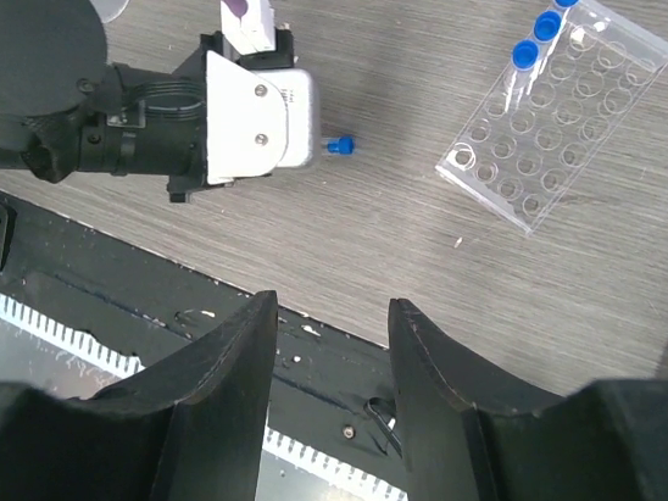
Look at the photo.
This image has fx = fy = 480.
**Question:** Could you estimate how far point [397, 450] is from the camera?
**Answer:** 37.7 cm

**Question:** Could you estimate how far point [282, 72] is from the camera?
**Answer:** 19.2 cm

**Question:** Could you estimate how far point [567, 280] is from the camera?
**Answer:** 32.6 cm

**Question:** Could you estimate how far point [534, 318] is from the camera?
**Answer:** 33.6 cm

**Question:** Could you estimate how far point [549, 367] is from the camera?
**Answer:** 33.7 cm

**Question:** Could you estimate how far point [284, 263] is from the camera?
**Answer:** 38.9 cm

